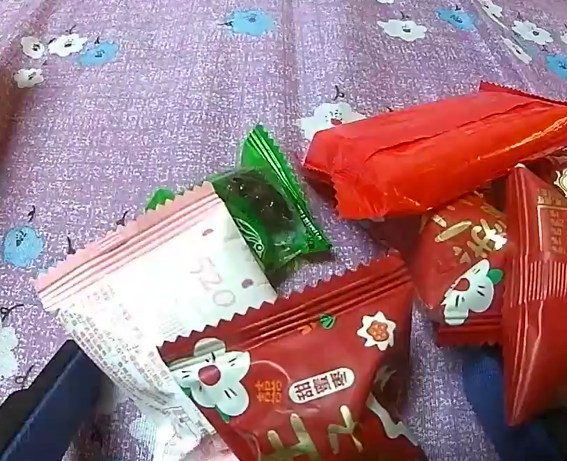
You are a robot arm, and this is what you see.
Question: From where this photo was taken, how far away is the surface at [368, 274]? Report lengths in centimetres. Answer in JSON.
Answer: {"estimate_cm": 8.7}

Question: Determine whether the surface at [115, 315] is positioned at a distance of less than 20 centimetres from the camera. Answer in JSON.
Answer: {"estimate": true}

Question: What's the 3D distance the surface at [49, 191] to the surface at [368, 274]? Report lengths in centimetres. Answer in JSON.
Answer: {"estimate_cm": 12.4}

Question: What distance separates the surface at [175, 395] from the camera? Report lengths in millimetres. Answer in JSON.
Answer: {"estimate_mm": 91}

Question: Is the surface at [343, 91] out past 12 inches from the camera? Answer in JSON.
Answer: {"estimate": false}

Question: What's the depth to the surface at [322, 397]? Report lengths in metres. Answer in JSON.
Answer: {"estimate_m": 0.075}

